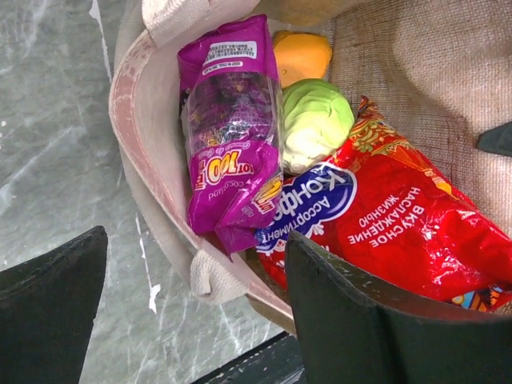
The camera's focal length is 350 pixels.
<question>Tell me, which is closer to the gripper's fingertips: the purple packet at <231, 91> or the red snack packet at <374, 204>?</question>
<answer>the purple packet</answer>
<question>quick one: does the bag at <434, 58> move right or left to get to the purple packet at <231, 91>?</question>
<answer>left</answer>
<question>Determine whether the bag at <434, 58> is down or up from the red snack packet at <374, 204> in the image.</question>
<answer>up</answer>
